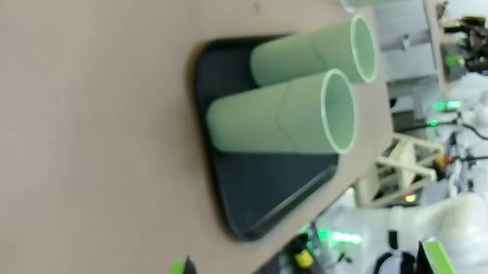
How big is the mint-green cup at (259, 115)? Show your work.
True size ≈ 17.2 cm
Edges: (206, 118), (356, 110)
Size in the image = √((356 - 206)² + (118 - 110)²) = 150 px
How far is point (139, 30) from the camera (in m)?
0.41
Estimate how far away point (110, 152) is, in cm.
36.1
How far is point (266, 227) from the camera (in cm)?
54.1
